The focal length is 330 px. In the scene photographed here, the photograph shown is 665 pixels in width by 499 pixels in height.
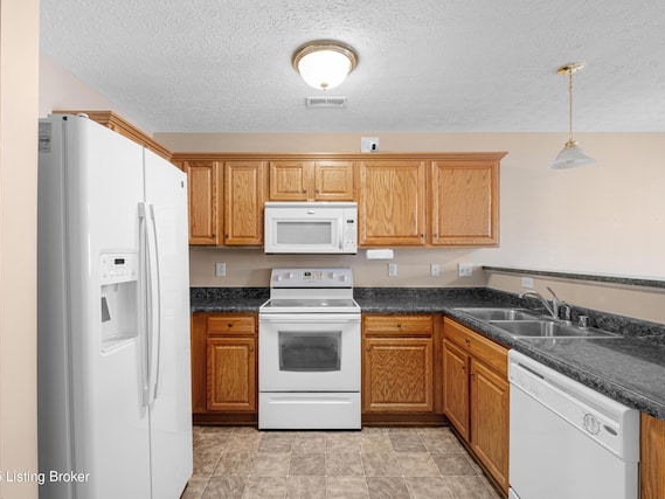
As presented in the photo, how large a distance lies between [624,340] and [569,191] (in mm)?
2057

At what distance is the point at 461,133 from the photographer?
312 cm

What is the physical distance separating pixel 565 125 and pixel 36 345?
383 cm

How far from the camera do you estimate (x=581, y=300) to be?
6.27ft

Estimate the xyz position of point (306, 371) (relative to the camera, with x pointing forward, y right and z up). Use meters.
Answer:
(2.43, -0.19, -0.90)

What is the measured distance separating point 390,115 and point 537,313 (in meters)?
1.87

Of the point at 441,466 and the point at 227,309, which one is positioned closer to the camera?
the point at 441,466

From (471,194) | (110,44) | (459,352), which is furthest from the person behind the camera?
(471,194)

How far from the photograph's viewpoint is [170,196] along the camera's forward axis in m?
1.58

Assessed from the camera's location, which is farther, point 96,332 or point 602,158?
point 602,158

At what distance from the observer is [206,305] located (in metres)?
2.57

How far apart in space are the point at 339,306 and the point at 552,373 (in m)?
1.46

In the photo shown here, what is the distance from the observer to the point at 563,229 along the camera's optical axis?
3.13 meters

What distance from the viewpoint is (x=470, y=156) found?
272 centimetres

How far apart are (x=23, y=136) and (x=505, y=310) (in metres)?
2.74

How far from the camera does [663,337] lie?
1451 mm

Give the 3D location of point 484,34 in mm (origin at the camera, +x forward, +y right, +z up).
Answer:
(1702, 791, 1119)

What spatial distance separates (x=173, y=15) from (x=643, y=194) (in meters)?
4.08

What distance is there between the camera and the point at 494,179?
2748 mm

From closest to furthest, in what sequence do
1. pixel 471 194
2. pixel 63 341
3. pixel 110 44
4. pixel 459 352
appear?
pixel 63 341
pixel 110 44
pixel 459 352
pixel 471 194

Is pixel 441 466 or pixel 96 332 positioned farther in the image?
pixel 441 466

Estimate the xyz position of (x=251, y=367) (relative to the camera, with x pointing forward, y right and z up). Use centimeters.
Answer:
(247, -61, -89)

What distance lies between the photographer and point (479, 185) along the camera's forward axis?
9.02 ft
